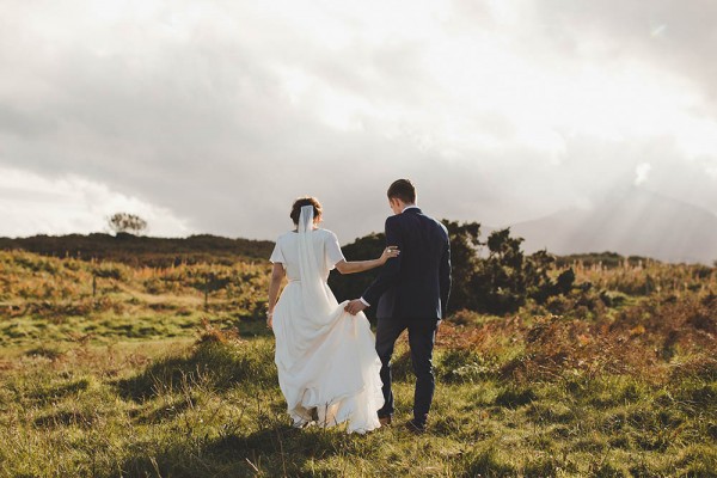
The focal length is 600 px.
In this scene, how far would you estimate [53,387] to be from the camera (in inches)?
357

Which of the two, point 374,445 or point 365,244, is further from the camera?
point 365,244

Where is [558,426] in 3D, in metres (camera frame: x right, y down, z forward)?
(2.22, 2.08, 6.66)

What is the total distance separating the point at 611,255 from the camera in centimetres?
5731

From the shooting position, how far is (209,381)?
8.54 m

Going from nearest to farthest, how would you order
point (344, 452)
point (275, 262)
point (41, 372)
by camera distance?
1. point (344, 452)
2. point (275, 262)
3. point (41, 372)

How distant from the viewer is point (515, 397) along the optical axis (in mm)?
7816

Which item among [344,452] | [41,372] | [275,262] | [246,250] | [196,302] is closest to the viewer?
[344,452]

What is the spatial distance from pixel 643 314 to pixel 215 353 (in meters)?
13.2

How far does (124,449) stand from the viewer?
5.63 metres

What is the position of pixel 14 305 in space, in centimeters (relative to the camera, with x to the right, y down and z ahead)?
(-1187, 229, 2072)

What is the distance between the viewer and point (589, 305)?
2038cm

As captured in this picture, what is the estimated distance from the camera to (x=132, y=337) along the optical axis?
1770cm

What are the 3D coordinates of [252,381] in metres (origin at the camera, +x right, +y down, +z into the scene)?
(-1.54, 2.08, 8.73)

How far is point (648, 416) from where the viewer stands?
6.79 meters

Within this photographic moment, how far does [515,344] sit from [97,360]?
26.2 ft

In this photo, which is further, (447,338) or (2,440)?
(447,338)

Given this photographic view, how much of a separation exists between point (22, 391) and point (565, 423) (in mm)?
7829

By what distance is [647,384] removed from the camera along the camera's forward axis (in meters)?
7.91

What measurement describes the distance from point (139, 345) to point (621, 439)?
12.4 meters

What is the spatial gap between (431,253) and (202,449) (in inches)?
116

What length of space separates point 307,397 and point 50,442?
256 cm

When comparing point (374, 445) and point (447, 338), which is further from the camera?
point (447, 338)
